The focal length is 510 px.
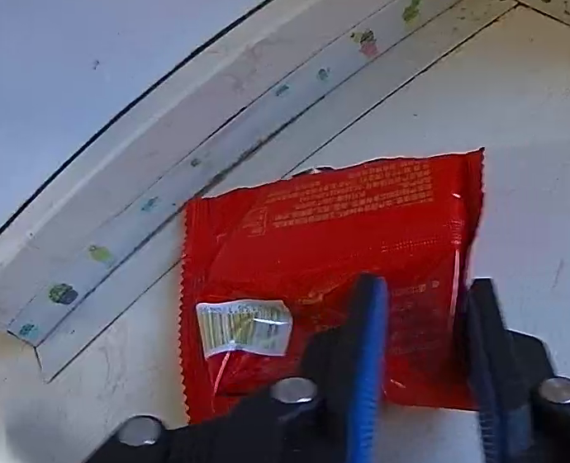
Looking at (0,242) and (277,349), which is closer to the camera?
(277,349)

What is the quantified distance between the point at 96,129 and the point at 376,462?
11.9 centimetres

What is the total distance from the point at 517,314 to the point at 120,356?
11.1 cm

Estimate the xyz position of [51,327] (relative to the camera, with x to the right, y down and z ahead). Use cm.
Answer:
(-8.3, 3.4, 16.5)

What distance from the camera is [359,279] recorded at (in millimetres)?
110

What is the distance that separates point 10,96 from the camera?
129 millimetres

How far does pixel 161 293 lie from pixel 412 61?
104 millimetres

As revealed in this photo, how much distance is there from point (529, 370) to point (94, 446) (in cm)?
12.2

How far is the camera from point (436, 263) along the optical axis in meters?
0.107

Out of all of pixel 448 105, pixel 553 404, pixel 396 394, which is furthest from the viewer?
pixel 448 105

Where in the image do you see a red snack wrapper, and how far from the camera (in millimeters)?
(318, 250), 119 millimeters

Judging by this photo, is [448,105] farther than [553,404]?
Yes

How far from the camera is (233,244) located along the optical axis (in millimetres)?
129

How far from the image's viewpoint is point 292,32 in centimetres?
14.8

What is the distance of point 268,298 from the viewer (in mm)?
120

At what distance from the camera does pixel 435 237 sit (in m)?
0.109

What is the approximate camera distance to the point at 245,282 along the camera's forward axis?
4.83 inches

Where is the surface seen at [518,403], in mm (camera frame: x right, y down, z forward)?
(36, 29, 74)
